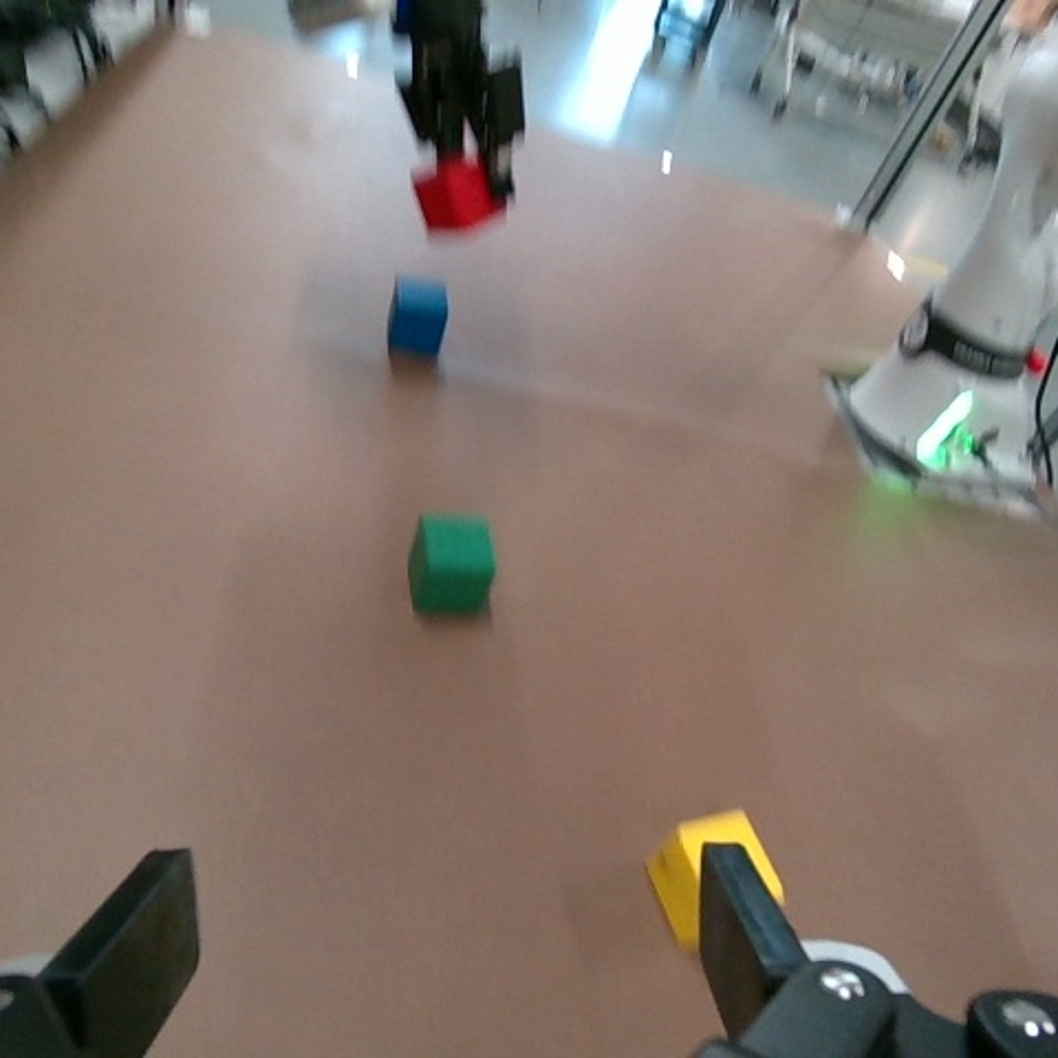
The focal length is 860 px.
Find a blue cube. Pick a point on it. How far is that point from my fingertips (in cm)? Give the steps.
Where the fingertips would meet: at (451, 861), depth ≈ 16.4 cm
Blue cube: at (422, 303), depth ≈ 78.6 cm
Ahead = object depth − fingertip depth = 78.6 − 16.4 = 62.2 cm
Right of the fingertips ≈ -6.6 cm
Down from the fingertips ≈ -27.9 cm
Straight-line distance = √(ahead² + right² + down²) = √(62.2² + (-6.6)² + (-27.9)²) = 68.5 cm
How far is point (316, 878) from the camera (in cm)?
45.6
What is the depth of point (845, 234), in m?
1.48
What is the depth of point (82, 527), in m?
0.58
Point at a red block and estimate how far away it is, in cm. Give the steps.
Pixel: (457, 199)
Edges: (424, 210), (486, 180)
Apparent size = √((486 − 424)² + (210 − 180)²) = 69 px
Physical size ≈ 5.3 cm
Distance from the camera = focal length × physical size ÷ apparent size = 860 × 5.3 ÷ 69 = 66.1 cm
